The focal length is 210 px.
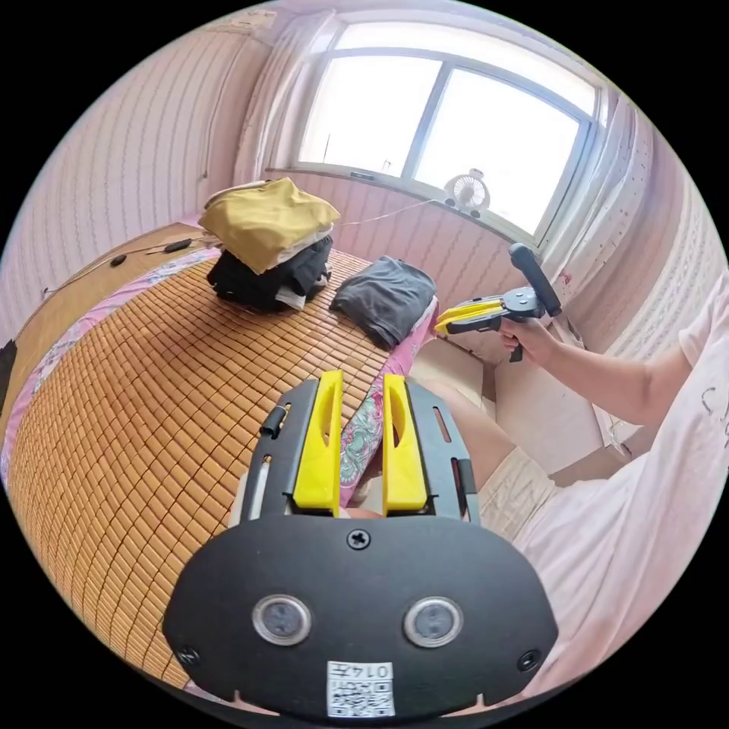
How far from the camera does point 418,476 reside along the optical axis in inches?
2.70

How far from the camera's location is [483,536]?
0.044 metres

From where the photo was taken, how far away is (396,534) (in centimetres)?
4.6

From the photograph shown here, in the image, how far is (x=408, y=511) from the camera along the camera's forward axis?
0.201 feet

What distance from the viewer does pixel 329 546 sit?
1.70 inches

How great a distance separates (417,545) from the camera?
0.044 meters

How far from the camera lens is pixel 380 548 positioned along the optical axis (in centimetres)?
4.3

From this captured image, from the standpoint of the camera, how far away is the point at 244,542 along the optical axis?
4.0 cm

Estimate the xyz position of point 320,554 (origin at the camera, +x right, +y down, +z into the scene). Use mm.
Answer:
(-12, 46, 41)

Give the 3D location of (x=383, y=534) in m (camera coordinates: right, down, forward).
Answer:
(0.003, 0.043, 0.046)

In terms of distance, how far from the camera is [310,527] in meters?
0.047

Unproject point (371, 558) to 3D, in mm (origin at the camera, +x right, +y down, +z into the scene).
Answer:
(0, 46, 41)
